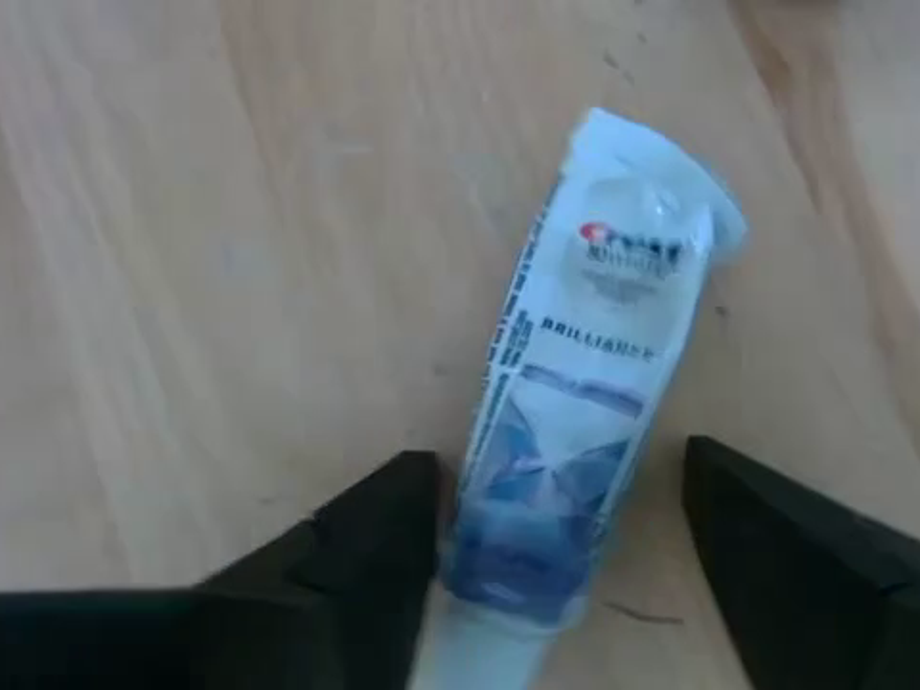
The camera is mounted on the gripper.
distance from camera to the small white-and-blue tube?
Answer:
about 8.8 centimetres
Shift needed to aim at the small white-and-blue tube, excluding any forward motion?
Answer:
0.2 centimetres to the right, 2.4 centimetres up
